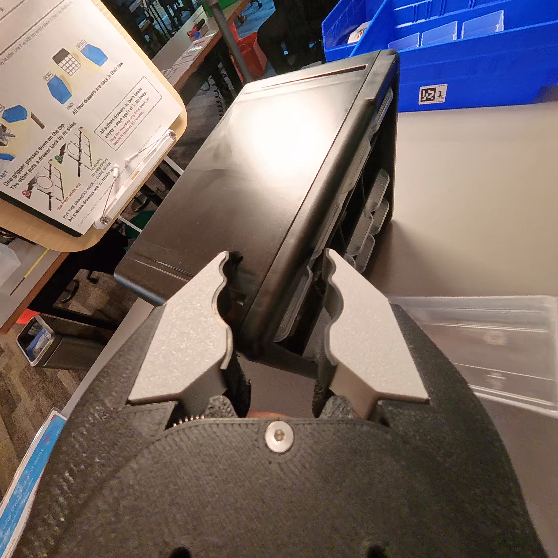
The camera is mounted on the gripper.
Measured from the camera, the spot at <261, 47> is 195.4 cm away.
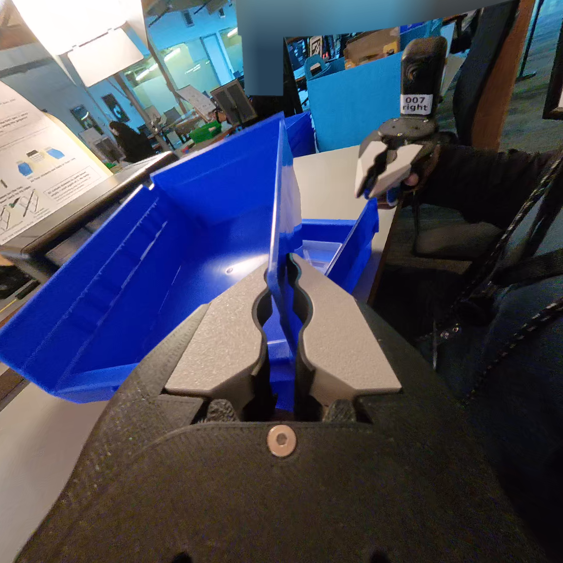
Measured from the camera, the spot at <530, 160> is 31.7 cm away.
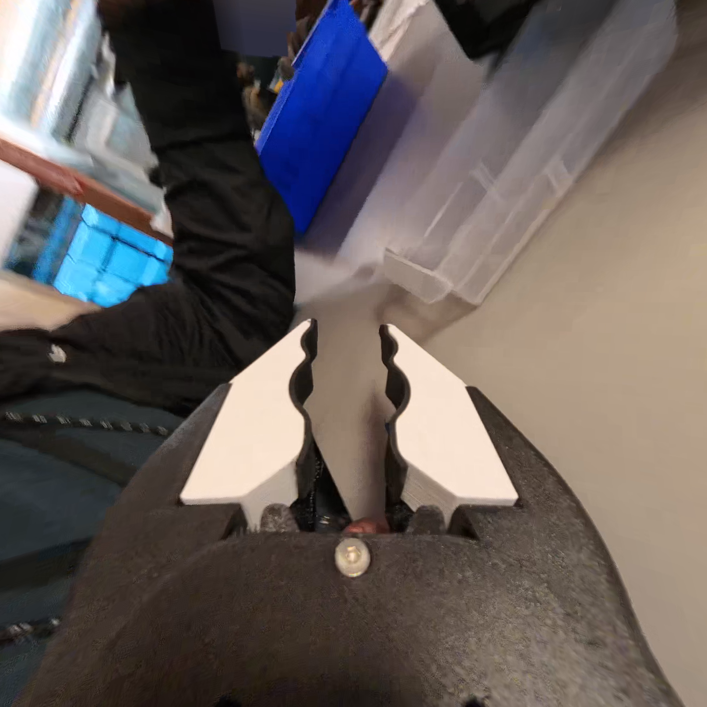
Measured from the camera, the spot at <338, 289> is 30.2 cm away.
